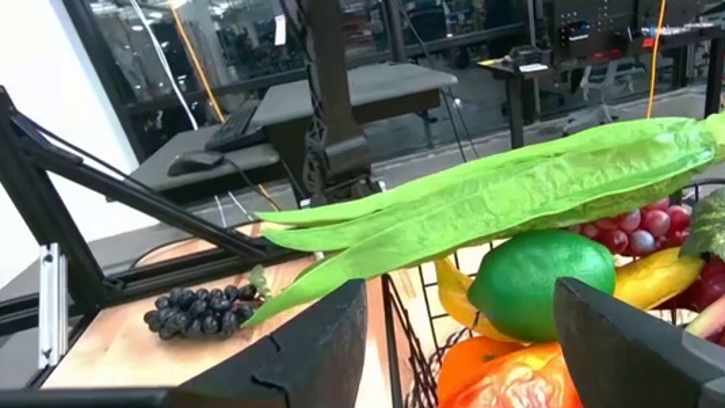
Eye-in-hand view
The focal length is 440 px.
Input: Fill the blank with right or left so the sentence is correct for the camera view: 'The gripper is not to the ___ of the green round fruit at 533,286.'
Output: Right
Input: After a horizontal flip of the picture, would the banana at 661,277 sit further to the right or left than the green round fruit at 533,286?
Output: Left
